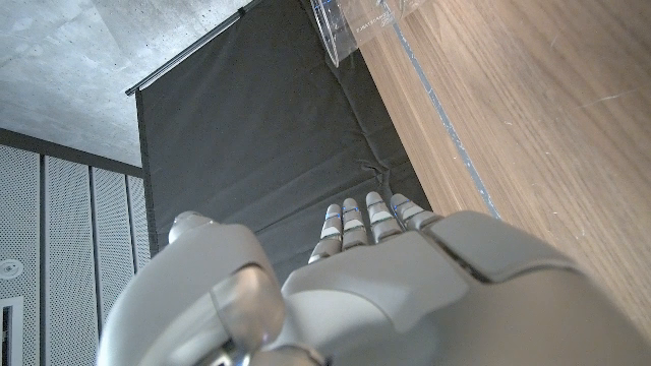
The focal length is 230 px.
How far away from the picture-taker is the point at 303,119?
700 mm

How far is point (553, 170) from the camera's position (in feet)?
0.599

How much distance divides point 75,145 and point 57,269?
2.029 ft

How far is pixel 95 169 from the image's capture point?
1333 millimetres

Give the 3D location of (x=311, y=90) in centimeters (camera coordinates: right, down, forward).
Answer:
(-2.8, -28.5, 71.4)

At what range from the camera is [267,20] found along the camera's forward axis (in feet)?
2.742

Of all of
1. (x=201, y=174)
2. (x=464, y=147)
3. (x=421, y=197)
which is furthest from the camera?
(x=201, y=174)

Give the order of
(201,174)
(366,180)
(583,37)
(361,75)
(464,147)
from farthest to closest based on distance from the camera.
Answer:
(201,174) > (361,75) > (366,180) > (464,147) > (583,37)

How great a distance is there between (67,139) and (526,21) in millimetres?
1821

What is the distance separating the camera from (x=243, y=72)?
0.814 meters

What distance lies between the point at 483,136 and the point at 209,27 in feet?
3.599

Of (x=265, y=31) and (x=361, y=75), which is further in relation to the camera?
(x=265, y=31)

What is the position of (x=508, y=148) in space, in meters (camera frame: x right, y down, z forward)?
(0.186, -0.037, 0.224)

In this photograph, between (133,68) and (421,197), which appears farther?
(133,68)

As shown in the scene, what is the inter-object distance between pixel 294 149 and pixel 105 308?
1.296 m

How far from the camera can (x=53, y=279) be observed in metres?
1.012

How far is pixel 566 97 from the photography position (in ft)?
0.500

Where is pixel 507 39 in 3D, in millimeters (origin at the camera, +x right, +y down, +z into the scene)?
(148, -110, 180)

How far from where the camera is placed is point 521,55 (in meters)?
0.173

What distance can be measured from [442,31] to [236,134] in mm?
659

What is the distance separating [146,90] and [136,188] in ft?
2.821

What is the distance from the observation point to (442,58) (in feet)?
0.911

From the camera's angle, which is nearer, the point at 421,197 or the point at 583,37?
the point at 583,37
